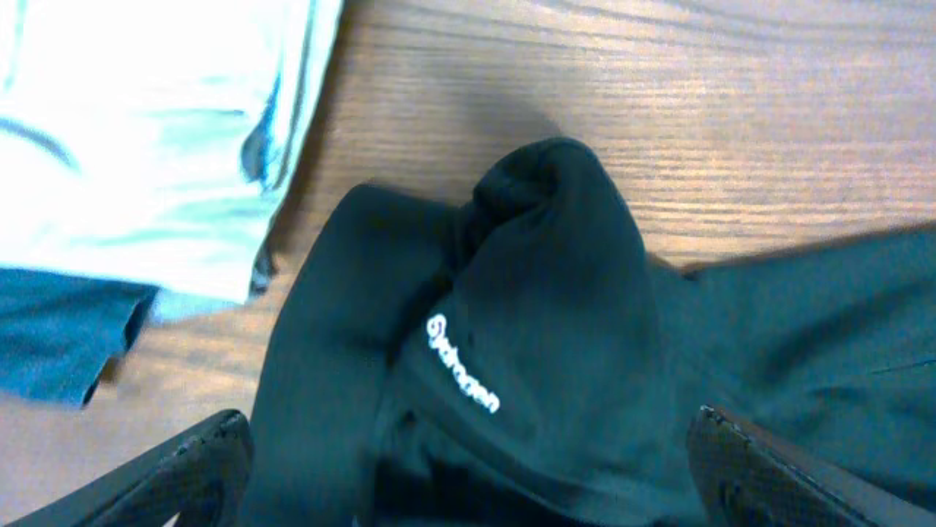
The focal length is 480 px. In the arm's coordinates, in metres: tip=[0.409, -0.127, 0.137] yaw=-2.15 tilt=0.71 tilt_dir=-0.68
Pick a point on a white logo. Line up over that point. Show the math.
White logo: pixel (454, 363)
Spot straight below the gripper: (444, 407)
Error right in the image ~ 0.004 m
Error up in the image ~ 0.019 m
Image right, in the arm's axes = (cos(yaw), sin(yaw)) = (cos(-2.15), sin(-2.15)) = (-0.547, -0.837)
Image up, in the arm's axes = (-sin(yaw), cos(yaw)) = (0.837, -0.547)
Move = error right * image right + error up * image up = 0.004 * (-0.547, -0.837) + 0.019 * (0.837, -0.547) = (0.014, -0.014) m
Target = tip + move = (0.409, -0.127) + (0.014, -0.014) = (0.423, -0.141) m
Distance to move = sqrt(0.014**2 + (-0.014)**2) = 0.01980 m
Lined up before the move (within 0.02 m)? 0.01980 < 0.02, so yes
